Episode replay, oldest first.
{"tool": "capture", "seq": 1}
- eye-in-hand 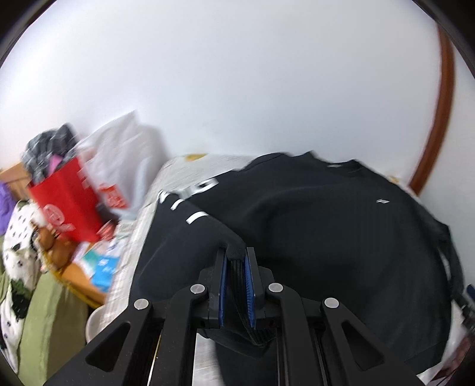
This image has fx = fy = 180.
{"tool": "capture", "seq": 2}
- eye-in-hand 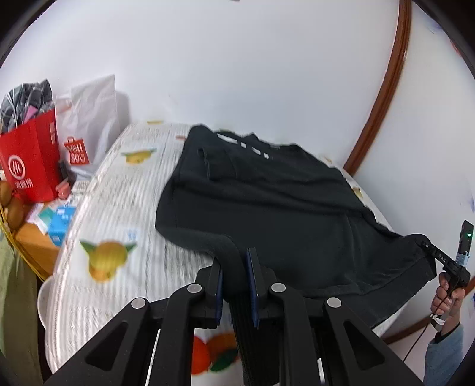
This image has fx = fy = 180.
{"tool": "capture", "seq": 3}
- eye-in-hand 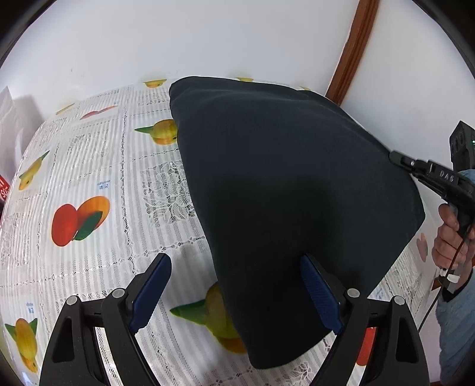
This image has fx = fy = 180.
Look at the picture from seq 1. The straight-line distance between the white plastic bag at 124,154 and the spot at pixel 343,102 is 60.7 cm.
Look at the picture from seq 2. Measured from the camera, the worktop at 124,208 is 24.5 cm away.
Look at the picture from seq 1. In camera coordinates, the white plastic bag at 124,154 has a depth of 38.8 cm.
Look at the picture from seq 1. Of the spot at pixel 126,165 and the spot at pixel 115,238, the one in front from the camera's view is the spot at pixel 126,165.
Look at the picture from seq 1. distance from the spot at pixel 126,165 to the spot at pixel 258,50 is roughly 43.8 cm
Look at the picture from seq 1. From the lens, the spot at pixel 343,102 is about 38.6 cm away.
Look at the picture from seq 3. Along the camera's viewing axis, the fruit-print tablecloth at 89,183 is 16.2 cm out.
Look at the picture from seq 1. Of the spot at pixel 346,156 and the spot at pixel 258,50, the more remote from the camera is the spot at pixel 346,156.
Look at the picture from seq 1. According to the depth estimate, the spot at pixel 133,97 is 38.8 cm from the camera.
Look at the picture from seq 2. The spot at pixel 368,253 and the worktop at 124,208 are 47.6 cm apart.
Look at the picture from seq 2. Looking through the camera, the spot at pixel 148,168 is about 32.3 cm away.
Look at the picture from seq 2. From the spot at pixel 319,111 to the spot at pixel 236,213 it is 61.0 cm.
